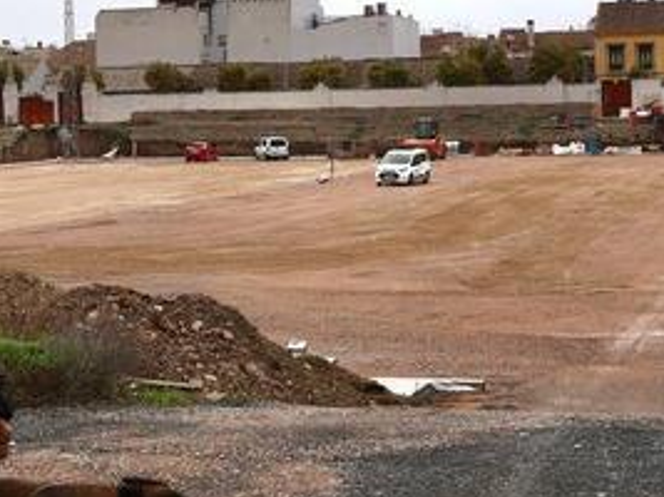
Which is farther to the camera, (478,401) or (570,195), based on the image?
(570,195)

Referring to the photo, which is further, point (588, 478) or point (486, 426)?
point (486, 426)

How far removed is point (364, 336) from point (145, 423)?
1043cm

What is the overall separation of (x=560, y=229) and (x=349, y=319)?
16.0m

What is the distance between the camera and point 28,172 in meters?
71.7

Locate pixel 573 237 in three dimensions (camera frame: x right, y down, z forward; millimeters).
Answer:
(5013, -265, 36325)

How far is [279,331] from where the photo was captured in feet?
71.3

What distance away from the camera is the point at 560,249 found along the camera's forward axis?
33623mm

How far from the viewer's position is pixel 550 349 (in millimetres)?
20239

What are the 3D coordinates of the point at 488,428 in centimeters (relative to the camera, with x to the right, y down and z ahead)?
(96, 112, 1082)

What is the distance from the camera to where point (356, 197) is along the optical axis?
5037cm

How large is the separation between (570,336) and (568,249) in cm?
1238

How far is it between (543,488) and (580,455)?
1.15 metres

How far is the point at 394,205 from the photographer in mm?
46687

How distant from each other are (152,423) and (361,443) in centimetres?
165

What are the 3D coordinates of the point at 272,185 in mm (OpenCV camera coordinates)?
(-2081, -2203, 58607)

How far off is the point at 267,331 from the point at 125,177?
145 ft

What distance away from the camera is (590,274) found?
2913 centimetres

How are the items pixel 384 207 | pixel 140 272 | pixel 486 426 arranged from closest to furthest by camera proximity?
pixel 486 426 → pixel 140 272 → pixel 384 207

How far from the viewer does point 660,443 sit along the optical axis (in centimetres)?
997

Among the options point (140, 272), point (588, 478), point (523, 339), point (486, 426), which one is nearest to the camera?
point (588, 478)

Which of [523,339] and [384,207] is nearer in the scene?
[523,339]

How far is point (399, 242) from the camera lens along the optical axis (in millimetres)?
35340
